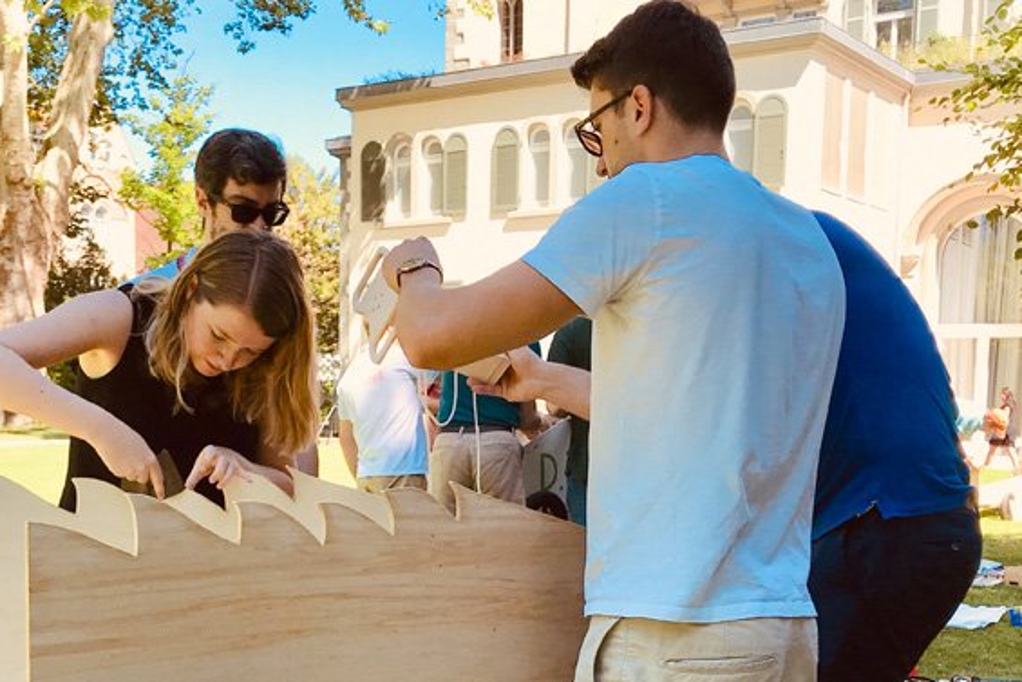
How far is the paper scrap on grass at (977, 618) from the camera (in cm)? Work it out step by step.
Endpoints: (946, 627), (1008, 608)
Actual span ≈ 32.5 cm
Apparent span = √((1008 - 946)² + (627 - 608)²) = 65 px
Focal length ≈ 1090 px
Depth = focal length × actual span / apparent span = 1090 × 32.5 / 65 = 545.0 cm
